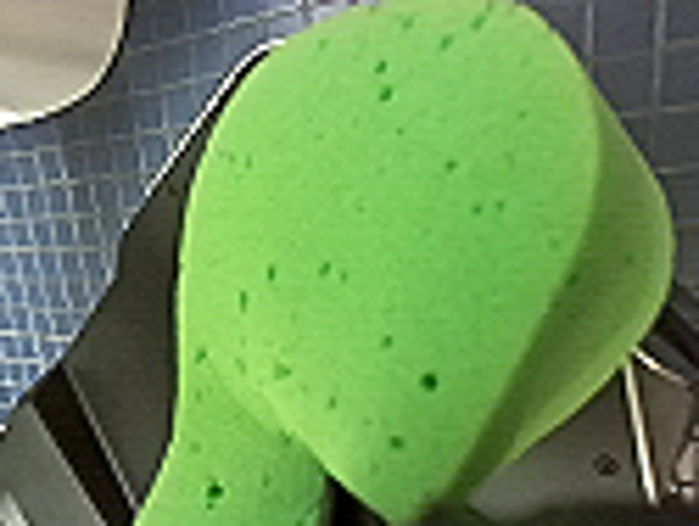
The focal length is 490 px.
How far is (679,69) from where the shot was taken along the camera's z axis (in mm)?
456

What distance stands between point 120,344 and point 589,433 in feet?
1.143

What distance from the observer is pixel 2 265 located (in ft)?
2.596

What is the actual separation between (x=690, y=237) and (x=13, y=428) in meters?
0.661

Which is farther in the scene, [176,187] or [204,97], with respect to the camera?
[204,97]

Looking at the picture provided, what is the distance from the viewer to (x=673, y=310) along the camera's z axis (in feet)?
0.956

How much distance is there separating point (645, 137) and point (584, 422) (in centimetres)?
33.5

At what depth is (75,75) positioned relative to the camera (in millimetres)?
604

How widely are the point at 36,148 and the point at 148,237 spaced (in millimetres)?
531

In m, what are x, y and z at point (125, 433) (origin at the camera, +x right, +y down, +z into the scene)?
(-0.199, 0.153, 0.412)

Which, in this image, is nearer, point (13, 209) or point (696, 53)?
point (696, 53)

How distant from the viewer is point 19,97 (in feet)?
1.947

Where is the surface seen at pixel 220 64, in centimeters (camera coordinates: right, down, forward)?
(-15.3, -23.7, 56.9)

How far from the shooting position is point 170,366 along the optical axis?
36.8 cm

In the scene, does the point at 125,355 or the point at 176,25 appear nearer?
the point at 125,355

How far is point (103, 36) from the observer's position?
0.593m

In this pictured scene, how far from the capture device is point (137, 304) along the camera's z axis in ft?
1.247
